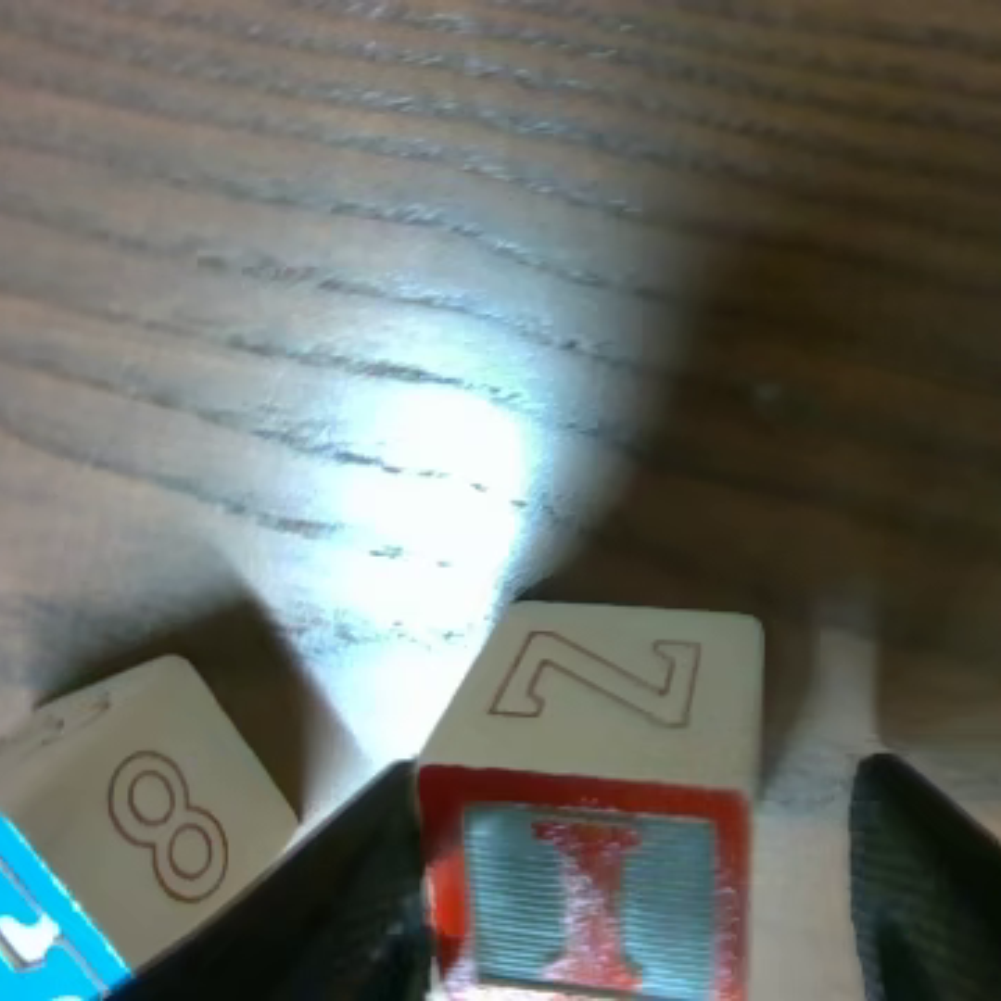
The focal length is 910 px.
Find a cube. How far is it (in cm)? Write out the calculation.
Pixel: (590, 760)
Edges: (417, 796), (750, 811)
Apparent span = sqrt((750 - 417)**2 + (811 - 796)**2) = 333 px
Physical span ~ 2.9 cm
Distance from the camera = focal length * physical span / apparent span = 910 * 2.9 / 333 = 7.9 cm
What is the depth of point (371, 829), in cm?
7.9
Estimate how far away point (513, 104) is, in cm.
8.7
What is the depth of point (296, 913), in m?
0.066
